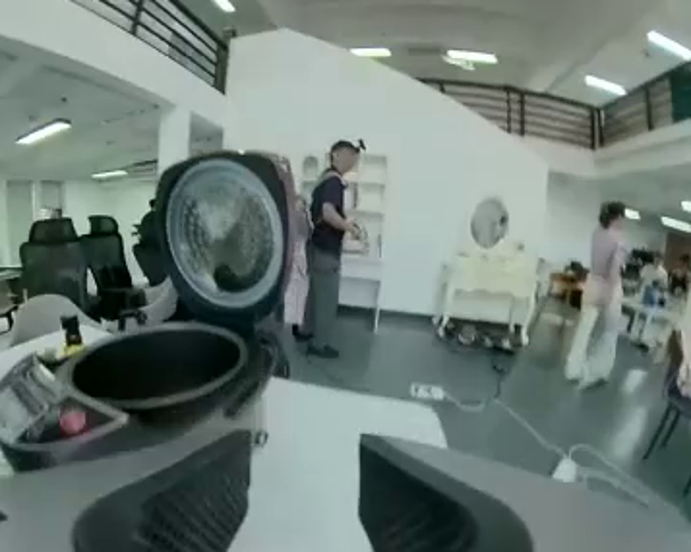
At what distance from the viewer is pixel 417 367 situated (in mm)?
2350

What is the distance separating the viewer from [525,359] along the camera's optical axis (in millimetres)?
2613

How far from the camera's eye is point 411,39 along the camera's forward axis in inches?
241.60

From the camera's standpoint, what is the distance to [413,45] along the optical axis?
631.2 centimetres

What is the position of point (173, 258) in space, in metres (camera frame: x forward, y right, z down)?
(0.458, -0.301, -0.034)

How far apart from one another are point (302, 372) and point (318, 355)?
0.326 meters

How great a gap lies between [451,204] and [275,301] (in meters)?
3.231

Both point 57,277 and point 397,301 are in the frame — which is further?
point 397,301

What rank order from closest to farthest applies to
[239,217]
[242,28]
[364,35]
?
[239,217] < [242,28] < [364,35]

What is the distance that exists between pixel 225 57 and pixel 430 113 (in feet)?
9.552

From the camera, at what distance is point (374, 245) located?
3333 millimetres

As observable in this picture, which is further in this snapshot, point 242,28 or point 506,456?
point 242,28

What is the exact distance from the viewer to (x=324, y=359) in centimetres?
235.0

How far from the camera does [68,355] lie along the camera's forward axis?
1.235 ft

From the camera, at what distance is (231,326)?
1.478 ft

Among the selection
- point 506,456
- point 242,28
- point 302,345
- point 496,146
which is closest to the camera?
point 506,456

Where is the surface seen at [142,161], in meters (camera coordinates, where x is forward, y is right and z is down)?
(5.211, -4.304, -2.566)

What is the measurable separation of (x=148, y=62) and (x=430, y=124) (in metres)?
3.007

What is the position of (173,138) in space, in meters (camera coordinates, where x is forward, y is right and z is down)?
(2.699, -1.827, -1.538)

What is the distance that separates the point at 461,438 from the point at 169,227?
5.693 ft

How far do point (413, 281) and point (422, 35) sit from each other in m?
6.419

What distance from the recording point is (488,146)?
122.09 inches

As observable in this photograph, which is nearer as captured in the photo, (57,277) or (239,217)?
(239,217)
